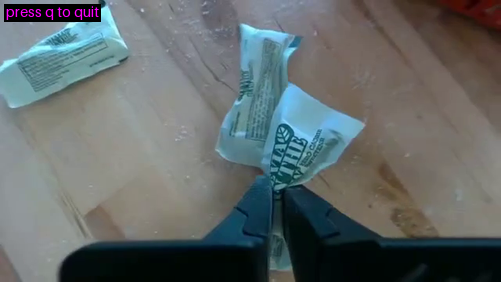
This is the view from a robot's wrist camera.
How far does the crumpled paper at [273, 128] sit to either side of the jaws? Left 0.2 centimetres
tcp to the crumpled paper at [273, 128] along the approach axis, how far 0.7 centimetres
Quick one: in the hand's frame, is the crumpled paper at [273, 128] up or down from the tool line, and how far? Up 2.3 centimetres
